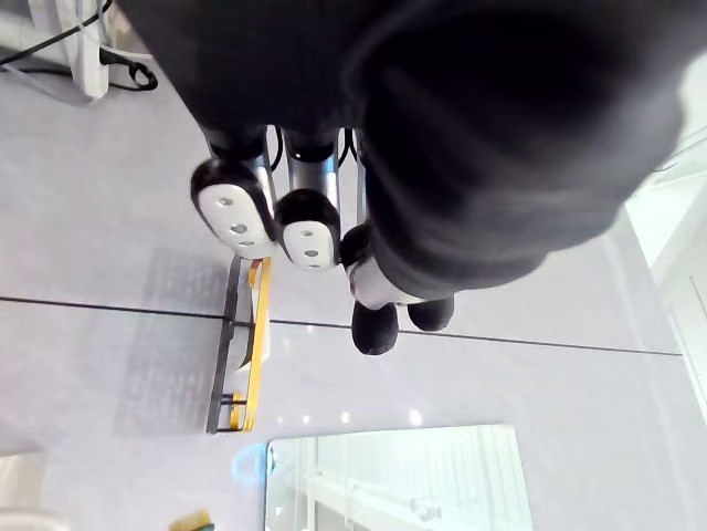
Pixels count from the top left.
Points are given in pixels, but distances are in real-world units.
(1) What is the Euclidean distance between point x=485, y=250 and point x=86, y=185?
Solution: The distance is about 66.6cm.
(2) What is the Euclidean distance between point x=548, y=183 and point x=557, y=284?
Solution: The distance is about 99.6cm.
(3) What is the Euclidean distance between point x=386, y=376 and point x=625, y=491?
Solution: The distance is about 68.1cm.
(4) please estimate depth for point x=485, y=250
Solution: 8.3cm.
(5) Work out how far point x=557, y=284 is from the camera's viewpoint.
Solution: I'd say 92.7cm.
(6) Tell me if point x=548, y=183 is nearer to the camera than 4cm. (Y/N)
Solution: N
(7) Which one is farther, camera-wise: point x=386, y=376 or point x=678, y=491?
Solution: Point x=678, y=491 is farther.
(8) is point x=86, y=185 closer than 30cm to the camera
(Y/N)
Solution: N
